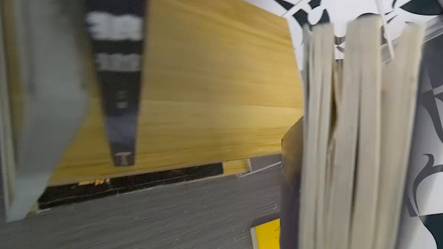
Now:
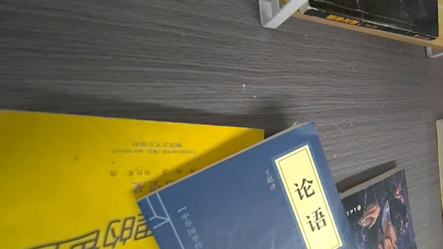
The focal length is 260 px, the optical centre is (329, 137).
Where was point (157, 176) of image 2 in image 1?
out of view
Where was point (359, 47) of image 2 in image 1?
[146, 196]
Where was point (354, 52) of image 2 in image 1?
[138, 203]
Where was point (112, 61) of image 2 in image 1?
out of view
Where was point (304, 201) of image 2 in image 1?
out of view
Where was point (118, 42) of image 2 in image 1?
out of view
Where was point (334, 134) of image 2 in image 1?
out of view
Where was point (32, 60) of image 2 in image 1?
out of view
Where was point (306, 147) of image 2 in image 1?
out of view
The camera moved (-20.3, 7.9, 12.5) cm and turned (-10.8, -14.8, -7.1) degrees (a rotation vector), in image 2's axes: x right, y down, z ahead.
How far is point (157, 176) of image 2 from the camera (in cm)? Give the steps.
In image 1: out of view, so can't triangulate
Depth: about 16.9 cm
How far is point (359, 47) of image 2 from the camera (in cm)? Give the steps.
In image 1: (146, 196)
Lens distortion: small, but non-square pixels can throw off triangulation
Depth: about 31.9 cm
